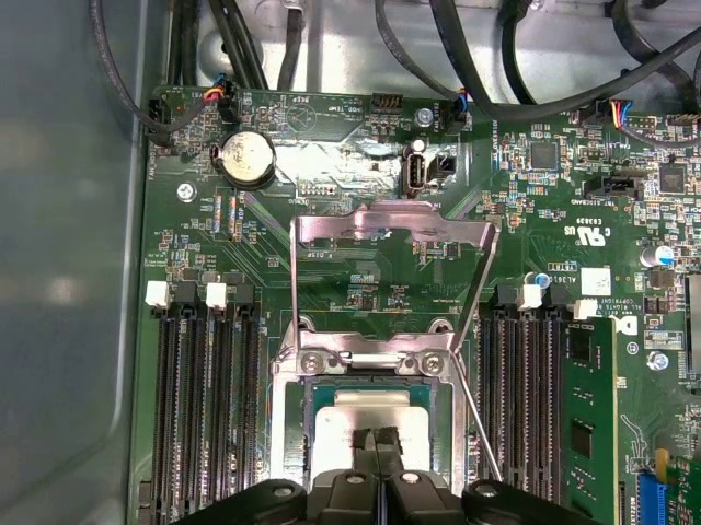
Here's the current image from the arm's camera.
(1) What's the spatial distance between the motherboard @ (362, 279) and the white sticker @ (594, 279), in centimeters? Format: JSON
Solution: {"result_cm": 9.8}
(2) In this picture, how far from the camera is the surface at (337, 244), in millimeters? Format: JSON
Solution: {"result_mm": 175}
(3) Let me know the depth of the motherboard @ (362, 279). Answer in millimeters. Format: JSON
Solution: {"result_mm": 174}
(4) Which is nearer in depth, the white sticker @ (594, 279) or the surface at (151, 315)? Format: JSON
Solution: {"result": "surface at (151, 315)"}
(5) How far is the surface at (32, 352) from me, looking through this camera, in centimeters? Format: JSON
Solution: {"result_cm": 10.9}
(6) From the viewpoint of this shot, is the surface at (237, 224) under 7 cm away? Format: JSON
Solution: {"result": false}
